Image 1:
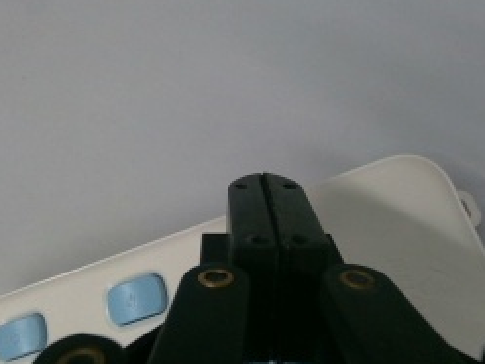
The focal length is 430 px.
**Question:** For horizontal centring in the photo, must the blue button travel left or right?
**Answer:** right

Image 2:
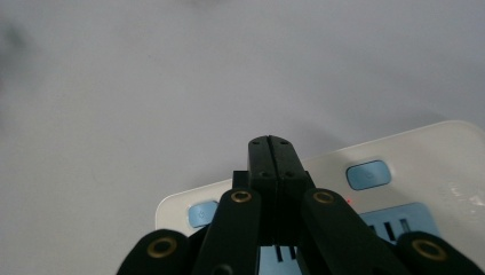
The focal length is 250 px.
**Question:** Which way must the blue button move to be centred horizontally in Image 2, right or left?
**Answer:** left

